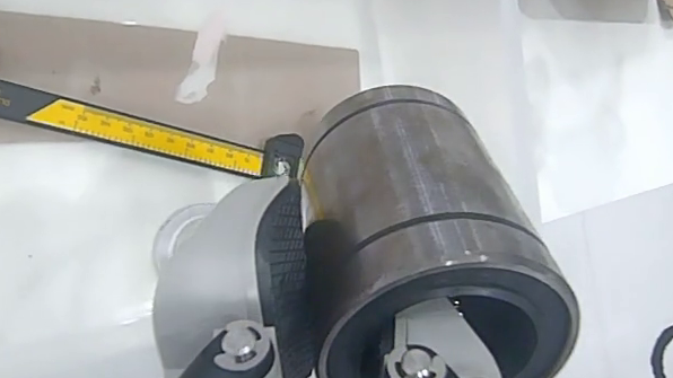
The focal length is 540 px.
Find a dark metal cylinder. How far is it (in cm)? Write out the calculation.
Position in the image: (425, 213)
Edges: (306, 266), (536, 231)
Apparent size = sqrt((536 - 306)^2 + (266 - 231)^2) = 233 px
Physical size ≈ 5.0 cm
Depth = focal length * physical size / apparent size = 540 * 5.0 / 233 = 11.6 cm
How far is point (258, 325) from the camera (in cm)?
9.8
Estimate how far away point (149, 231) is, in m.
0.265
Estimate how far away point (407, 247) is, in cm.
10.6
